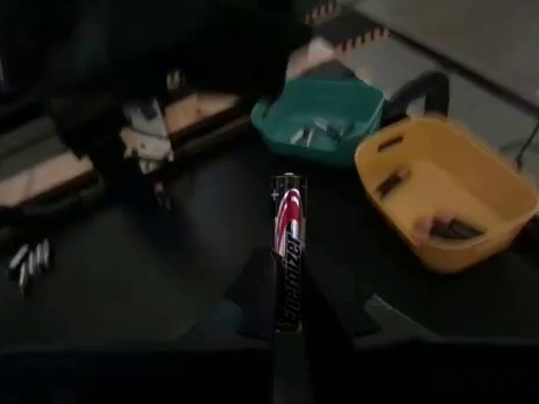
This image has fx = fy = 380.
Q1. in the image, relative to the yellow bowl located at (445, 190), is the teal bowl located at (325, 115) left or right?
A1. Left.

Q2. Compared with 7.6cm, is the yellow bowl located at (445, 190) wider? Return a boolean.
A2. True

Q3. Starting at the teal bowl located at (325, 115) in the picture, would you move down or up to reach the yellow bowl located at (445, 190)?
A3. Down.

